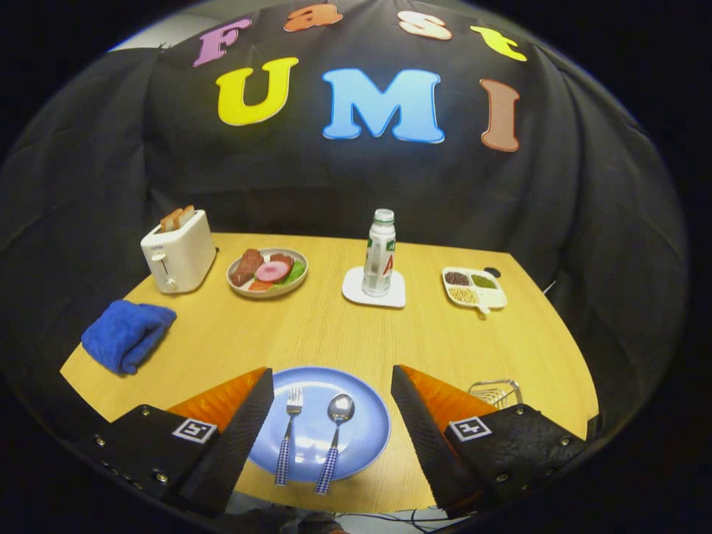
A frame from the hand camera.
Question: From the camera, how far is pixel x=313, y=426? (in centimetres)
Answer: Somewhere near 23.4cm.

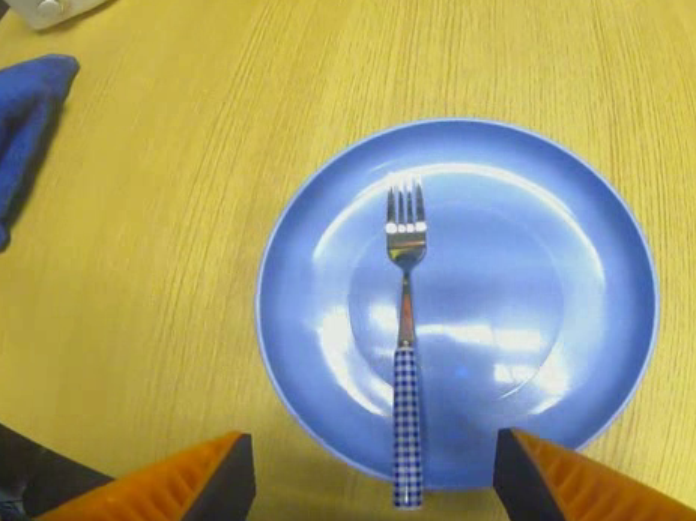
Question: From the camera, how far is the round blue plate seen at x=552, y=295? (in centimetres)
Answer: Somewhere near 23.5cm.

